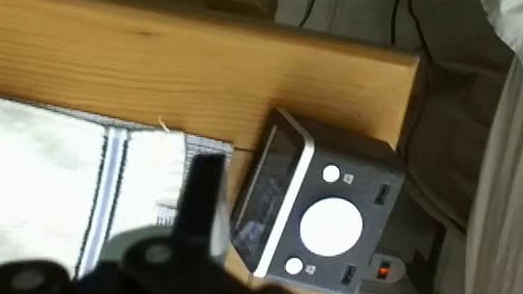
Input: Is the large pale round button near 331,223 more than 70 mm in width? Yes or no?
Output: No
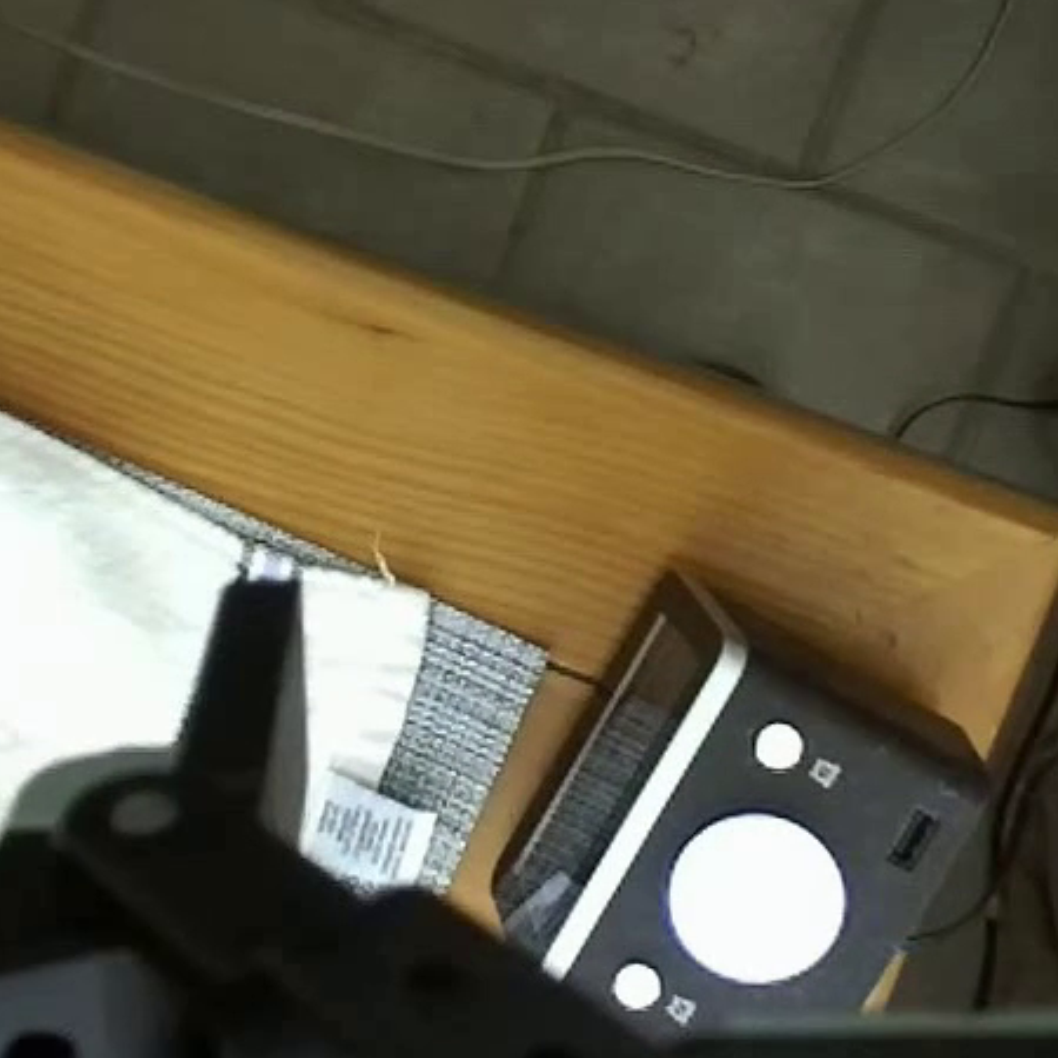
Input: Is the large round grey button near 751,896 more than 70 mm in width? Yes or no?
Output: No
